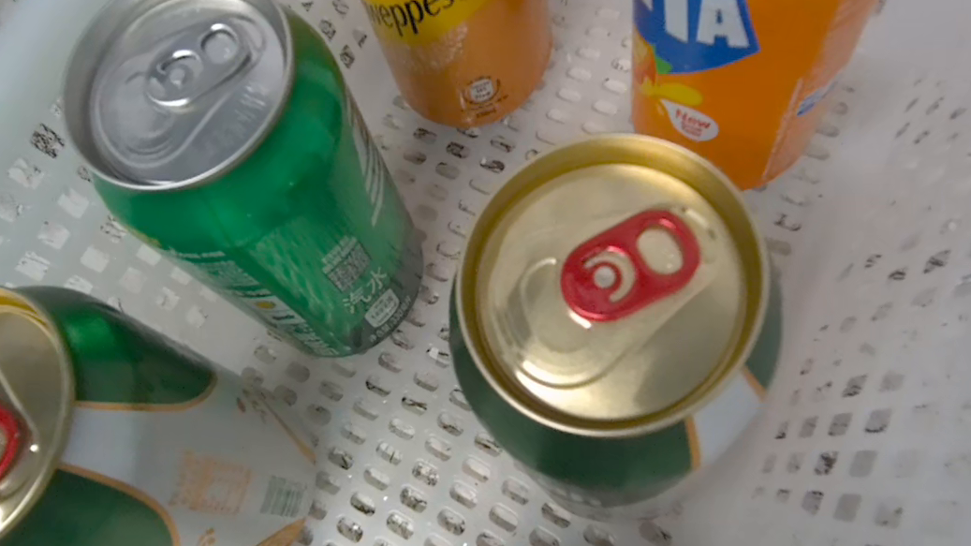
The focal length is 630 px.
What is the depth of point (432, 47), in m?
0.20
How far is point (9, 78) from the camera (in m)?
0.16
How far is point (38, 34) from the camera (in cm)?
16.4
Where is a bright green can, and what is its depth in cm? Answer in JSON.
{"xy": [209, 110], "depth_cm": 13.5}
